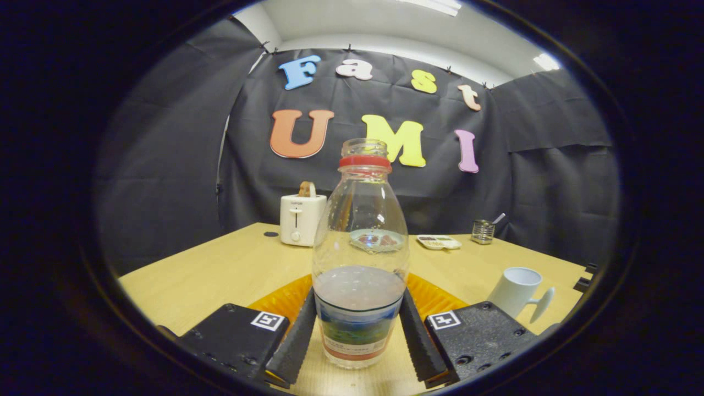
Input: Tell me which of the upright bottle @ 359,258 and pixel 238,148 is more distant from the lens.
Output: Pixel 238,148.
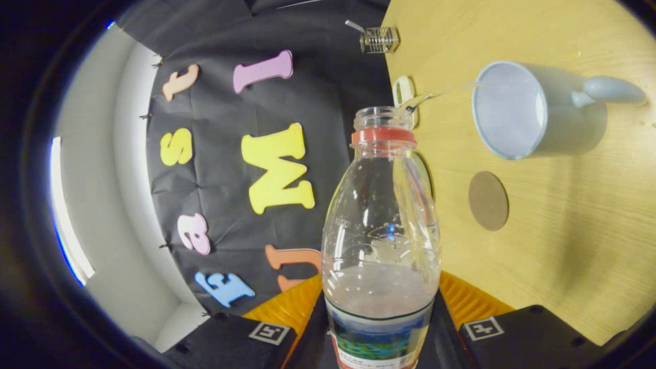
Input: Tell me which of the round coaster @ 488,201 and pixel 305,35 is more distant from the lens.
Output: Pixel 305,35.
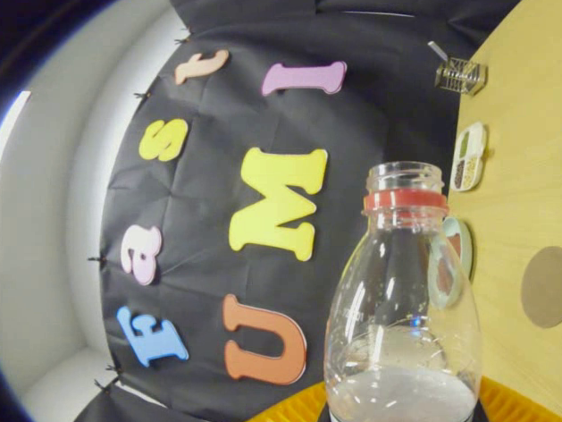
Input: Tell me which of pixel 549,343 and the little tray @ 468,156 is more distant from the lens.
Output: The little tray @ 468,156.
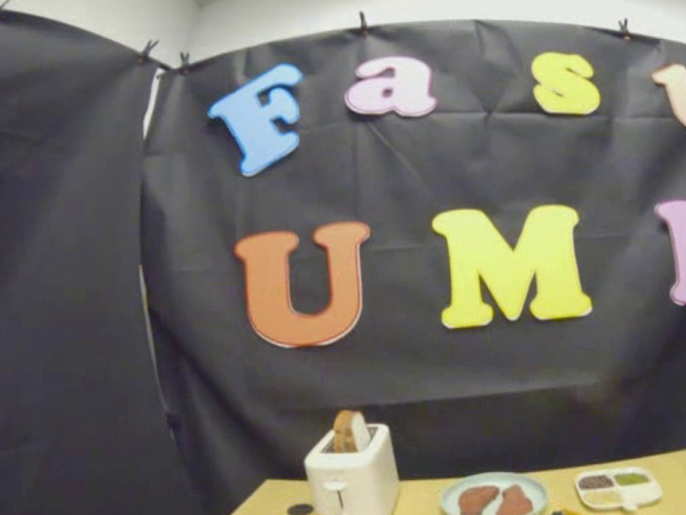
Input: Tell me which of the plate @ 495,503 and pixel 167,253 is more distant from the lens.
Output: Pixel 167,253.
